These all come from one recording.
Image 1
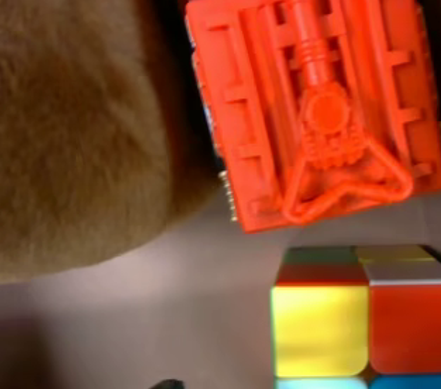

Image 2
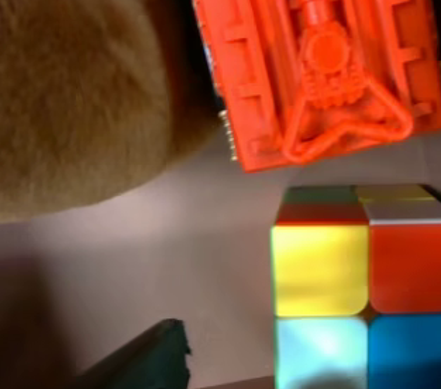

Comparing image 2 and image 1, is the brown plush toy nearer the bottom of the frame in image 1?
yes
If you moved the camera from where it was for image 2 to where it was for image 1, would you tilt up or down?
up
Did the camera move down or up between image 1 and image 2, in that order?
down
